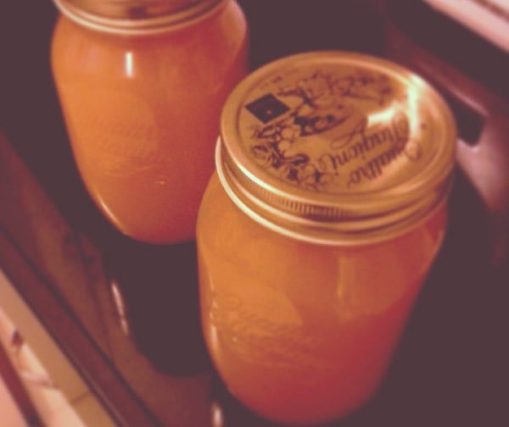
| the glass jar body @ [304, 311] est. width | 79 millimetres |
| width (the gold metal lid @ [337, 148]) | 87 millimetres |
